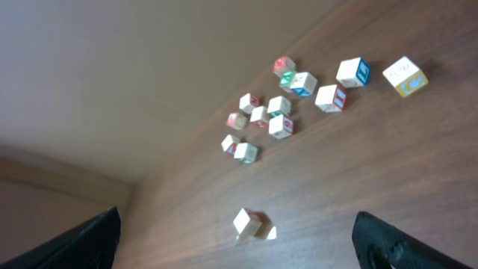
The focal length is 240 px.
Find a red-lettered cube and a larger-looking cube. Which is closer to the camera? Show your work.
Red-lettered cube: pixel (236, 122), depth ≈ 54.9 cm
Larger-looking cube: pixel (405, 77), depth ≈ 27.6 cm
Compare the depths: 27.6 < 54.9
Closer to the camera: larger-looking cube
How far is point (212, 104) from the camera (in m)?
0.70
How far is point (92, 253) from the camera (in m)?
0.08
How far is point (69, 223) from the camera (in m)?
0.90
